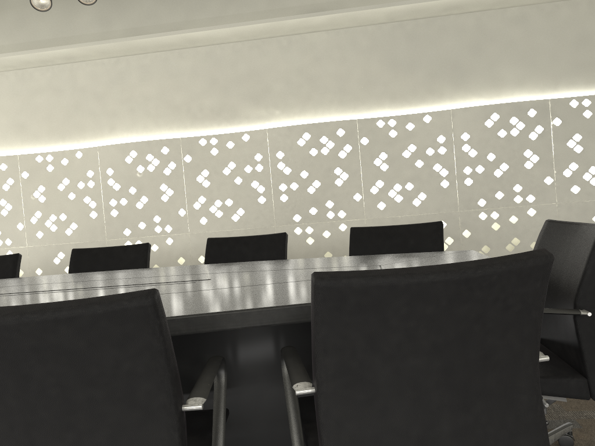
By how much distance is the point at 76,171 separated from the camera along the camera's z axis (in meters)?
3.60

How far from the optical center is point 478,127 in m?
3.25

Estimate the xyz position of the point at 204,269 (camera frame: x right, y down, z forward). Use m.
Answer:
(-0.36, 0.18, 1.99)

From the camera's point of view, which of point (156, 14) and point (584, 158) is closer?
point (584, 158)

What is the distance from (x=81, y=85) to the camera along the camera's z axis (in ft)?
11.9

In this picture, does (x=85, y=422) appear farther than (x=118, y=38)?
No

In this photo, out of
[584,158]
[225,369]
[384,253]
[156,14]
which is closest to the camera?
[225,369]

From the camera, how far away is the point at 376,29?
3.38m

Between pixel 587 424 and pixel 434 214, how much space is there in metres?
1.65

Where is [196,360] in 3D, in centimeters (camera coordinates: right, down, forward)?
(-27, 37, 138)

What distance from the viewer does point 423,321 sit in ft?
2.75

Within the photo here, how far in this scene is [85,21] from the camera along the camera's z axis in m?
3.61

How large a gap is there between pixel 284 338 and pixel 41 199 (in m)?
2.96

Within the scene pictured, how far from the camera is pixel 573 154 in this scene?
320cm

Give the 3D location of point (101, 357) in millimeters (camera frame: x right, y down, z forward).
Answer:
(-302, 207, 794)

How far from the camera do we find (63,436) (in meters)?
0.82

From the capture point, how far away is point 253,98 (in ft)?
11.5

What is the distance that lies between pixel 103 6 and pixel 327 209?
211 centimetres

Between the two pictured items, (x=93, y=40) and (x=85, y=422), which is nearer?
(x=85, y=422)

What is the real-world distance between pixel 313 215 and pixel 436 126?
0.97 meters

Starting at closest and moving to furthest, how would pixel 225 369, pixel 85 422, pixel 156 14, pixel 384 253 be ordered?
pixel 85 422 < pixel 225 369 < pixel 384 253 < pixel 156 14

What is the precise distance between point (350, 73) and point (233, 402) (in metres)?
2.55

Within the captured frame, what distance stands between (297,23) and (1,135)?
7.47ft
